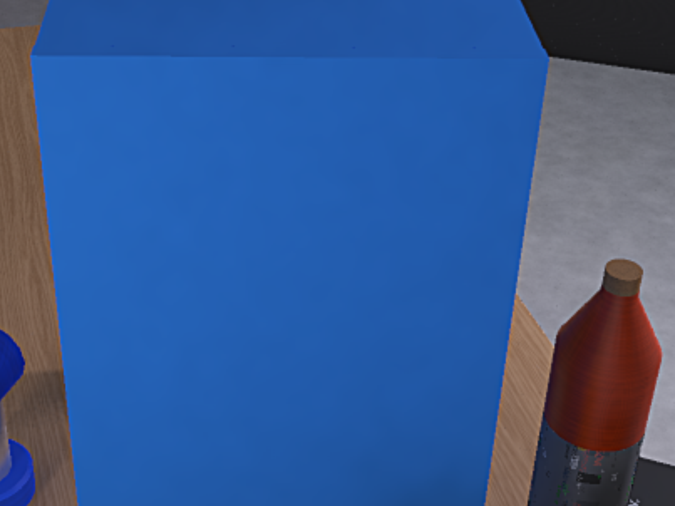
Operator: What's the depth of the bottle seen at (592,428) in this frame?
Robot: 40.7 inches
Operator: Hey, which is nearer the camera, the spot at pixel (116,158) or the spot at pixel (669,384)?
Robot: the spot at pixel (116,158)
Operator: Give me the depth of the spot at pixel (42,377).
Robot: 52.6 inches
Operator: Between the spot at pixel (525,315) and the spot at pixel (94,310), which is further from where the shot was taken?
Robot: the spot at pixel (525,315)
Operator: How far is the spot at pixel (468,173) from me, looking through this camera?
Robot: 31.1 inches
Operator: Find the depth of the spot at pixel (304,148).
Robot: 30.4 inches
